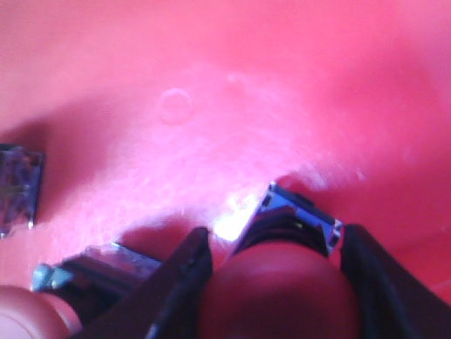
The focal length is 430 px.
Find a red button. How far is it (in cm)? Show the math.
Position in the image: (280, 307)
Opposite edges: (201, 302), (356, 302)
Apparent size = 356 - 201 = 155 px
True size ≈ 3.3 cm
Distance from the camera = focal length × true size / apparent size = 430 × 3.3 / 155 = 9.2 cm
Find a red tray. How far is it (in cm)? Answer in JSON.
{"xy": [287, 75], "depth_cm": 18.1}
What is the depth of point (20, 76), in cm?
19.5
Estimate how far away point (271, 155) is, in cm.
17.9
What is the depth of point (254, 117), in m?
0.181
